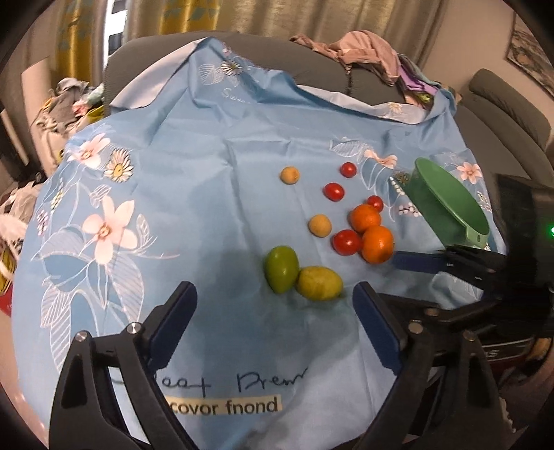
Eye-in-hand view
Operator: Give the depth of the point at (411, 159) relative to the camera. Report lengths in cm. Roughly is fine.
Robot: 52cm
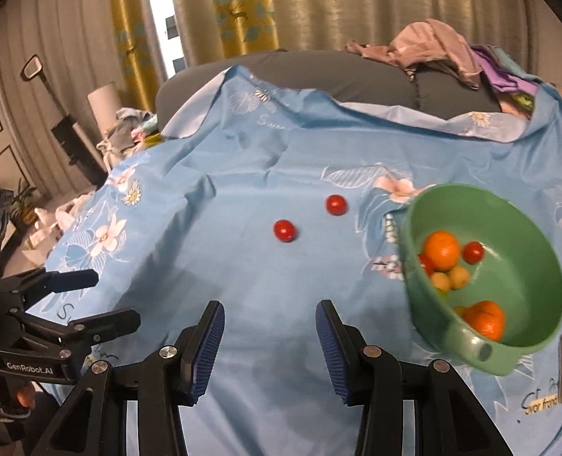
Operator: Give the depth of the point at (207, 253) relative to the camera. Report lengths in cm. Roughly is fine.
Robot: 29cm
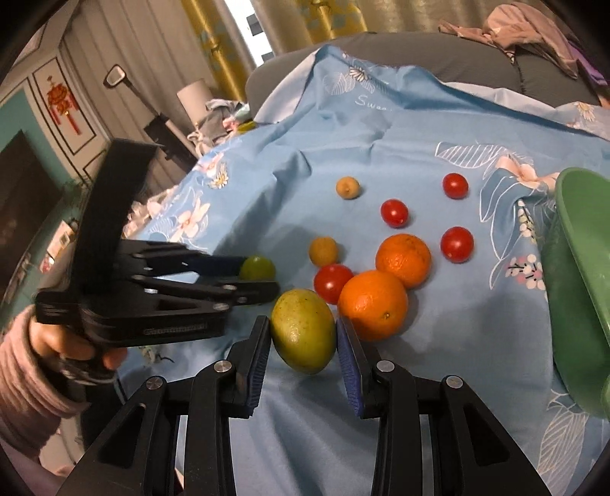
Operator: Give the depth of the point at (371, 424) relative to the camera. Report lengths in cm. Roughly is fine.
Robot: 11cm
